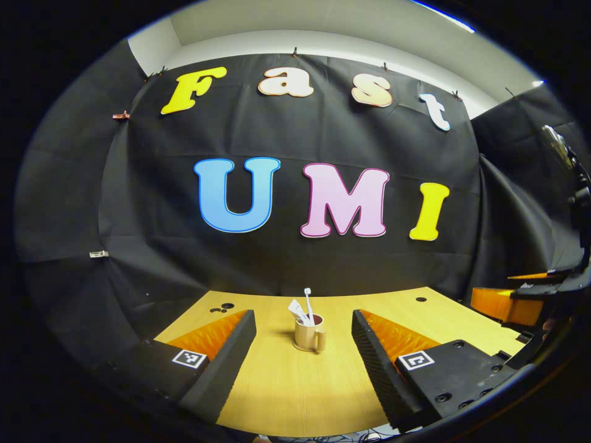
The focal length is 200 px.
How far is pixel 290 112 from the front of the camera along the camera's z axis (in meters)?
0.70

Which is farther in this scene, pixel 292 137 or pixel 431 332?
pixel 292 137

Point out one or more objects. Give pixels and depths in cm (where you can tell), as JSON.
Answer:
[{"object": "cup", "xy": [307, 338], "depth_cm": 41.6}, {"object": "wooden desk", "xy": [306, 394]}, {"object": "toothbrush", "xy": [308, 304]}]

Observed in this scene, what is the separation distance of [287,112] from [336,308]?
0.92 m

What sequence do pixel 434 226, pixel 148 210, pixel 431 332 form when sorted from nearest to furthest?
pixel 431 332
pixel 148 210
pixel 434 226

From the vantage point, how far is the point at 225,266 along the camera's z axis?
747mm

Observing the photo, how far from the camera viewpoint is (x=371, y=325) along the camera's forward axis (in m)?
0.11

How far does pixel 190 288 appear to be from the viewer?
72.7 centimetres

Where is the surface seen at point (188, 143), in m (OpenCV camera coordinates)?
(-0.452, -0.370, 0.678)

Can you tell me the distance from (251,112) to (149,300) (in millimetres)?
987

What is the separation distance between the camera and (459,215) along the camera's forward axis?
74.7cm

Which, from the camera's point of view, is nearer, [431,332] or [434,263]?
[431,332]

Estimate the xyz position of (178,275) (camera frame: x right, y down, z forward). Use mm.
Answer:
(-502, 255, 709)

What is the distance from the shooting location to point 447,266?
77.9cm

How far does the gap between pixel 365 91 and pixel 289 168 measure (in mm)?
581

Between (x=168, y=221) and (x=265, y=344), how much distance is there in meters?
0.63

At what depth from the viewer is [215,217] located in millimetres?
695

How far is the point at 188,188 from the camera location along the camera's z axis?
0.68 meters
